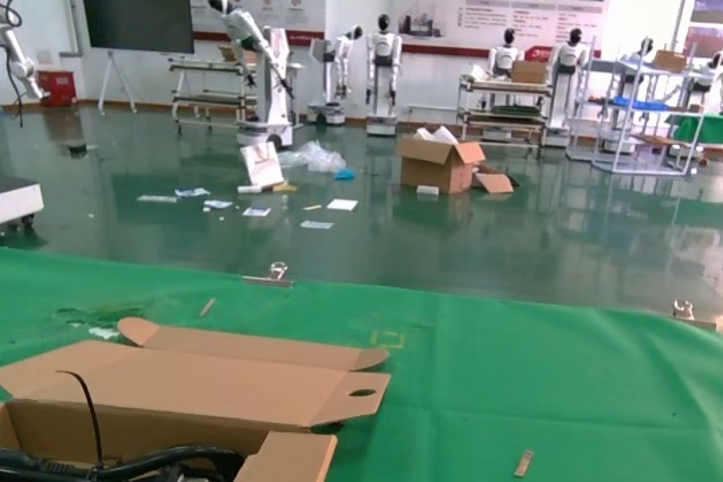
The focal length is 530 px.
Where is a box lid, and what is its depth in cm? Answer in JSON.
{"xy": [148, 334], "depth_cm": 58.8}
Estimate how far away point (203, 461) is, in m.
0.394
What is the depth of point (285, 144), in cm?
537.0
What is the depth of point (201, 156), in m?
4.756
